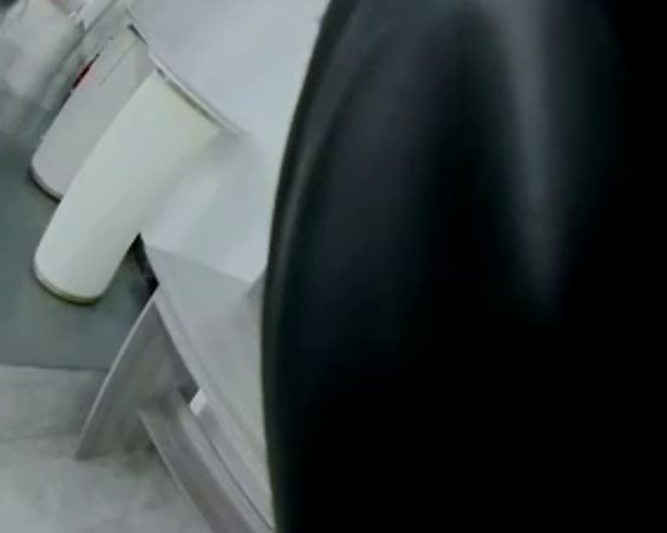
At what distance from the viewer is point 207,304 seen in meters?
1.08

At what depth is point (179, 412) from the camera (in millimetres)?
1202

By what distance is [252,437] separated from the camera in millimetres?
721

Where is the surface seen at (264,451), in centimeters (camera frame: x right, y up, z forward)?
(-16.5, -35.9, 70.2)

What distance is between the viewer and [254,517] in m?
1.00

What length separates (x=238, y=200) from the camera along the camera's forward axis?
1627 millimetres

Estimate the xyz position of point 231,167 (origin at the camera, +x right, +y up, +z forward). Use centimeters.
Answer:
(-45.0, 42.9, 172.3)

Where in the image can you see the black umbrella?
(632, 334)

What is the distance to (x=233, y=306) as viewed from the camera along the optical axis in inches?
46.83

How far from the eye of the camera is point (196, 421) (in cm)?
121.2

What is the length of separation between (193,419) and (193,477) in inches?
8.08

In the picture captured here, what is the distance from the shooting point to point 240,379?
883 mm
